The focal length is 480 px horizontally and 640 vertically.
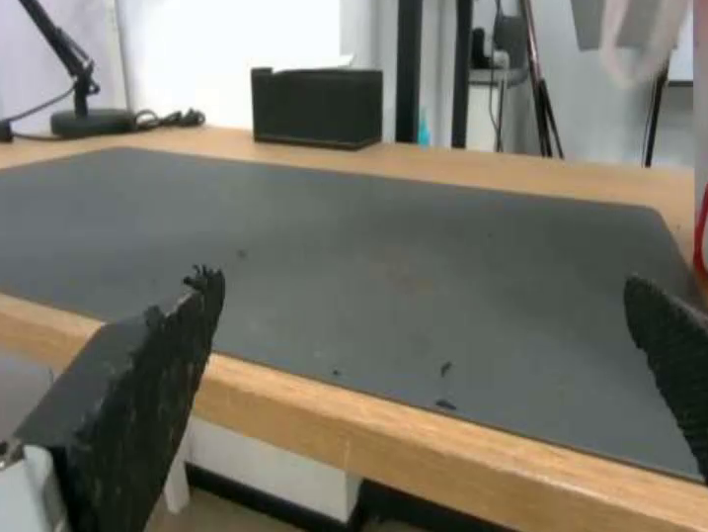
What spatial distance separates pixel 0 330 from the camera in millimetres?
363

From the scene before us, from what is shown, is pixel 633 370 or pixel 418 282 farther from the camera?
pixel 418 282

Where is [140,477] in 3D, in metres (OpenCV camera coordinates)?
(-0.040, 0.030, 0.092)

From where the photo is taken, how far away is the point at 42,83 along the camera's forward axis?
121.9 cm

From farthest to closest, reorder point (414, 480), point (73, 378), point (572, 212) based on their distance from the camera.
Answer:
point (572, 212), point (414, 480), point (73, 378)

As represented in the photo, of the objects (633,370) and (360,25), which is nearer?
(633,370)

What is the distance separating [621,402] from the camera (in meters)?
0.232

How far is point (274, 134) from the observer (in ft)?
2.833

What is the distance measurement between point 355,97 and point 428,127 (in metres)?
0.473

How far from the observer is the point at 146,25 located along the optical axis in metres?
1.099

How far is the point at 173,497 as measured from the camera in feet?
4.375

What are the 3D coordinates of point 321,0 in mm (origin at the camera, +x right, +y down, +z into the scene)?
(-59, -368, 914)

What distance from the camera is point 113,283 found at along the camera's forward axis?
0.379 metres

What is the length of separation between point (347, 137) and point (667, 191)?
472 mm

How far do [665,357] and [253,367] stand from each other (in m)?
0.215

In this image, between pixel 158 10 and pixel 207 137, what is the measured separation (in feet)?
1.004

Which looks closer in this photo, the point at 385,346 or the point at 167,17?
the point at 385,346

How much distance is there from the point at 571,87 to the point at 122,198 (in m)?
2.932

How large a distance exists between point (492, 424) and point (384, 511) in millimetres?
1150

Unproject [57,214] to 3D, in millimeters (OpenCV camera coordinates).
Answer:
(-309, -40, 527)

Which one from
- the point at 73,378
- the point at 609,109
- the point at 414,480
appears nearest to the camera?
the point at 73,378

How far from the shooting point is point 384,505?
1280mm

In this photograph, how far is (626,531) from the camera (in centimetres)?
18.3
